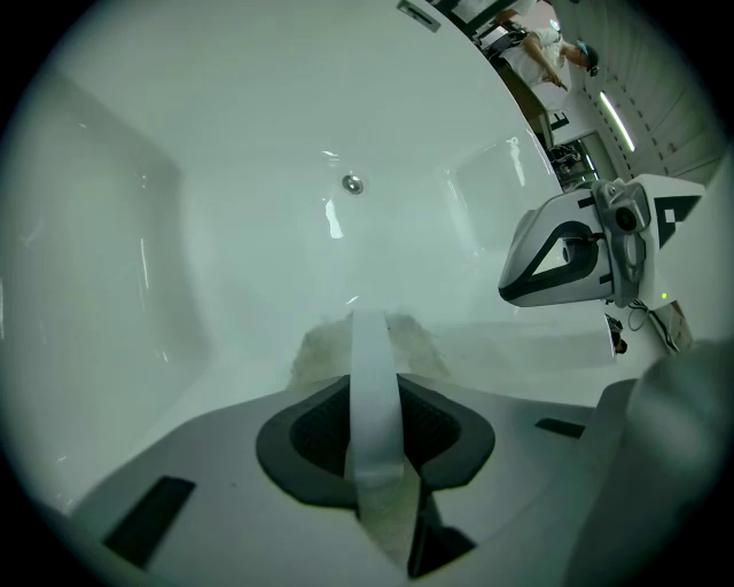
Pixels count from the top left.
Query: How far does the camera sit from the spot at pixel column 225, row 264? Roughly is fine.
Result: 278 mm
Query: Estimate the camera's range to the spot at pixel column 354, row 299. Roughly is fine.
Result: 415 mm
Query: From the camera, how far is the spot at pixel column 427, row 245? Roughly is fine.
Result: 563 mm
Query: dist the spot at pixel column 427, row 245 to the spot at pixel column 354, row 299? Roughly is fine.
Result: 326 mm
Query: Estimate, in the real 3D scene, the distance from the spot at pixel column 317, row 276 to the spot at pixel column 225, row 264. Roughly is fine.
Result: 190 mm
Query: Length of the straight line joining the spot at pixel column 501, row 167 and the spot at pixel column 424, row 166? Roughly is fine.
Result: 362 mm
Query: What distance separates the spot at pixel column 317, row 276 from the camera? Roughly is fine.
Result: 373 mm
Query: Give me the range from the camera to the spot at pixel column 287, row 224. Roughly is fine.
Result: 348 mm
